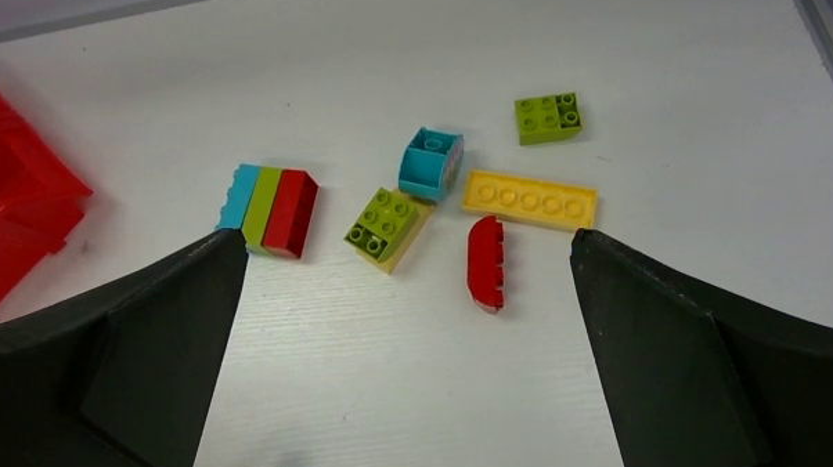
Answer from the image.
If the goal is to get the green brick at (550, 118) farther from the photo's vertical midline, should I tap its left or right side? left
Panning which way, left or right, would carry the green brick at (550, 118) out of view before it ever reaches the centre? left
